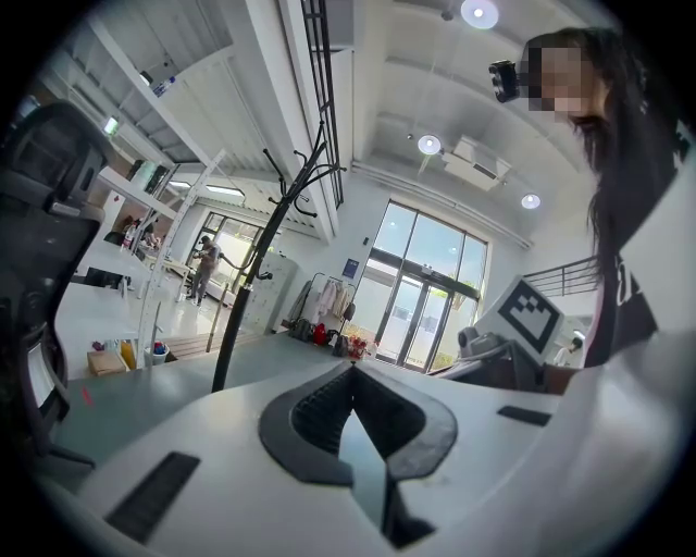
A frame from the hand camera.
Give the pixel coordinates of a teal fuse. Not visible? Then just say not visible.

not visible

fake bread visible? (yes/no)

no

